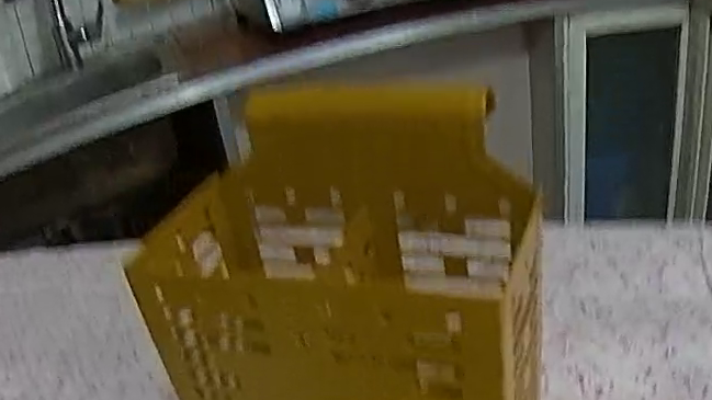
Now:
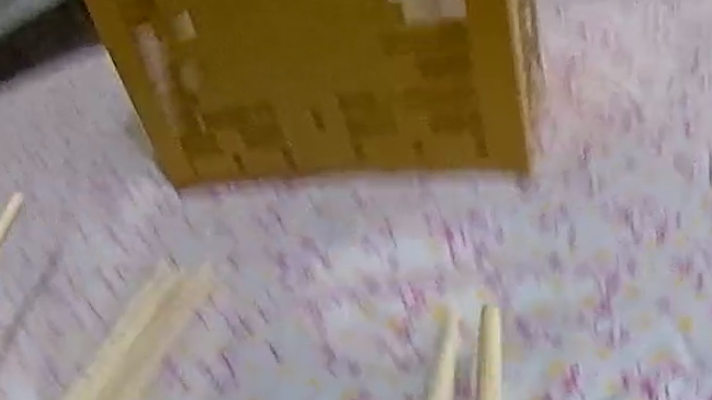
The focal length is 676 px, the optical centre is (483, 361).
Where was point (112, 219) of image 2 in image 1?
out of view
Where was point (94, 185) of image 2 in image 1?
out of view
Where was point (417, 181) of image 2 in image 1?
out of view
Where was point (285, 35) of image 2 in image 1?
out of view
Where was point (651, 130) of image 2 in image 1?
out of view
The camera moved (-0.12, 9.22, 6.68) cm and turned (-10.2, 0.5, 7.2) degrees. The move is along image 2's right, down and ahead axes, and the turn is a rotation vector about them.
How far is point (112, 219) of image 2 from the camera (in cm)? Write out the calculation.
Match in image 1: out of view, so can't triangulate
Depth by eye: about 25.4 cm
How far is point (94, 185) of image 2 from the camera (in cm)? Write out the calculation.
Match in image 1: out of view, so can't triangulate
Depth by eye: about 27.2 cm
